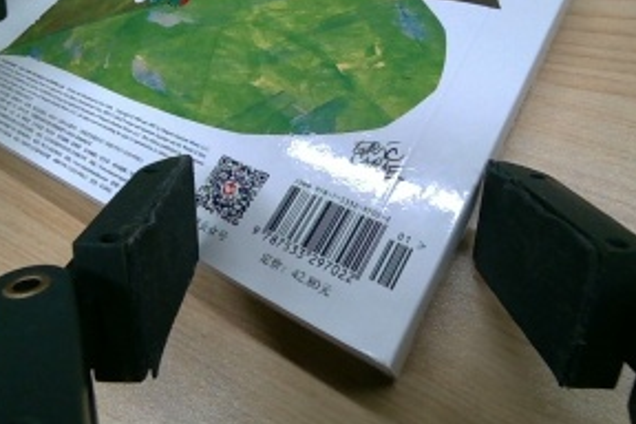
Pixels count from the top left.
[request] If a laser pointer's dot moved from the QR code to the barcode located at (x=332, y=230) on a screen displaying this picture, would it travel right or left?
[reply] right
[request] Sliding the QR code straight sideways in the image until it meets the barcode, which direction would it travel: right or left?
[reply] right
